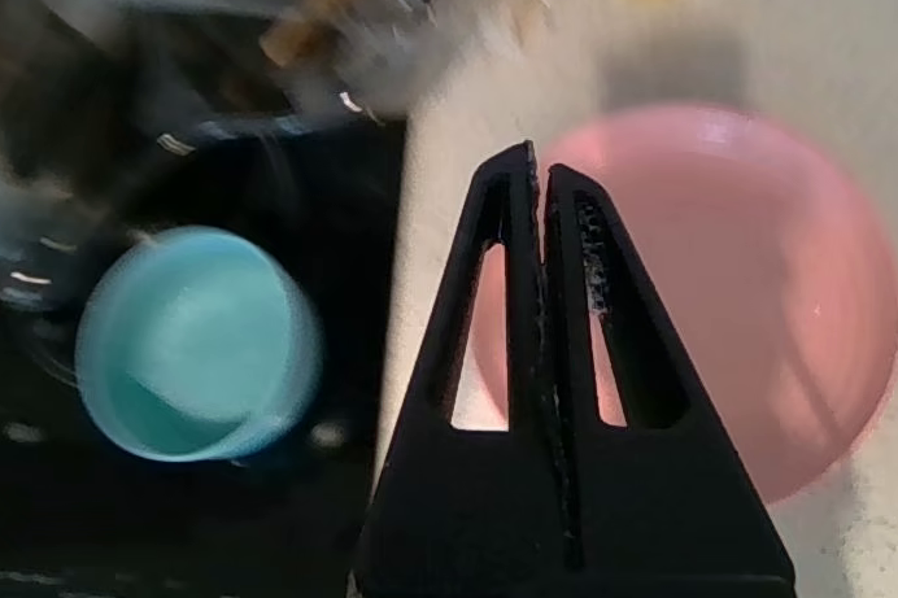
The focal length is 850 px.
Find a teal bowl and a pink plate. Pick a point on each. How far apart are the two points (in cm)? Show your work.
Teal bowl: pixel (199, 344), depth ≈ 46.1 cm
Pink plate: pixel (758, 296), depth ≈ 41.5 cm
Gap across the image ≈ 29.0 cm
Depth gap = 46.1 - 41.5 = 4.6 cm
Total distance = √(gap across the image² + depth gap²) = √(29.0² + 4.6²) = 29.4 cm
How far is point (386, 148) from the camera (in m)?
0.492
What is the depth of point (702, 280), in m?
0.425
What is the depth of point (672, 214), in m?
0.443
